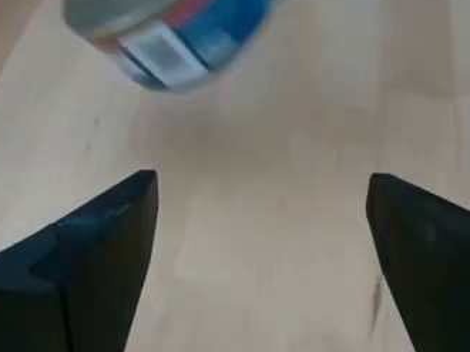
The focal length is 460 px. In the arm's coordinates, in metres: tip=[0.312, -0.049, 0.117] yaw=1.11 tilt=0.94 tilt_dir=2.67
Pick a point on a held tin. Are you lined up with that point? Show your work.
Held tin: at (167, 4)
Where the gripper would land, going straight down: (230, 307)
Offset right in the picture ≈ -0.025 m
Offset up in the picture ≈ 0.078 m
Picture right, in the arm's axes = (cos(yaw), sin(yaw)) = (cos(1.11), sin(1.11)) = (0.445, 0.896)
Picture up, in the arm's axes = (-sin(yaw), cos(yaw)) = (-0.896, 0.445)
Move = offset right × picture right + offset up × picture up = -0.025 × (0.445, 0.896) + 0.078 × (-0.896, 0.445) = (-0.081, 0.012) m
New position = tip + move = (0.312, -0.049) + (-0.081, 0.012) = (0.231, -0.037) m
Distance to move = √((-0.081)² + 0.012²) = 0.082 m
Lined up (within 0.02 m)? 0.082 ≥ 0.02, so no
